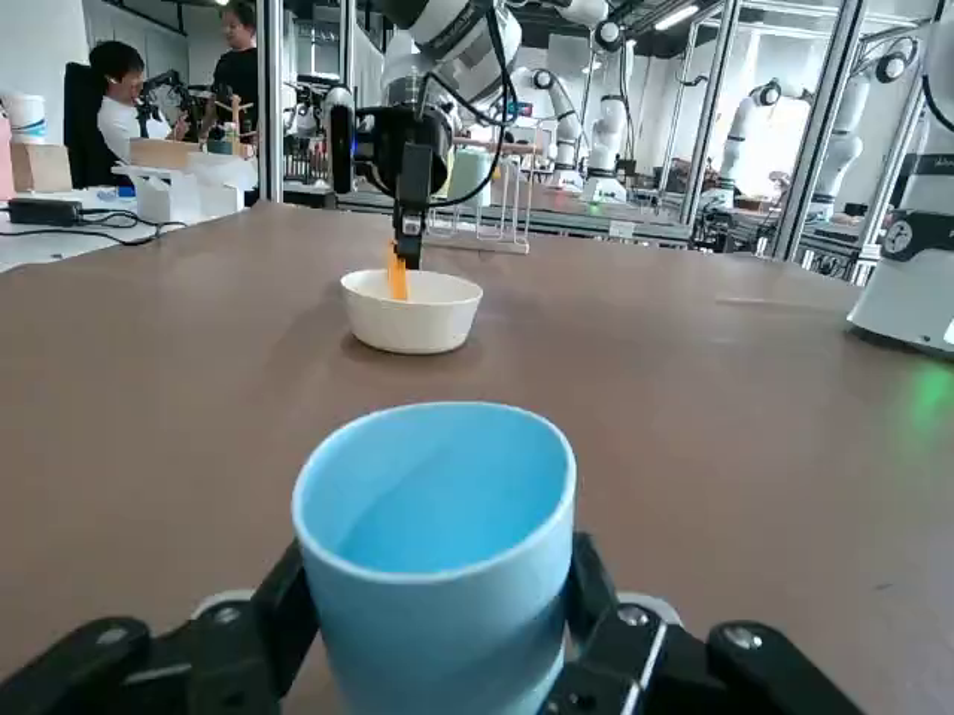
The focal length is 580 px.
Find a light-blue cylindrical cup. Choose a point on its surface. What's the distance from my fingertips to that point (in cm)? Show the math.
Where the fingertips would meet: at (449, 553), depth ≈ 15.6 cm
Light-blue cylindrical cup: at (433, 510), depth ≈ 17.4 cm
Forward = object depth - fingertip depth = 17.4 - 15.6 = 1.8 cm
Right of the fingertips ≈ -0.6 cm
Down from the fingertips ≈ -0.7 cm
Straight-line distance = √(forward² + right² + down²) = √(1.8² + (-0.6)² + (-0.7)²) = 2.0 cm
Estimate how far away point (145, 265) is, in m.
0.65
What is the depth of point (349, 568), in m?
0.11
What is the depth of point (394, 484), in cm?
16.7
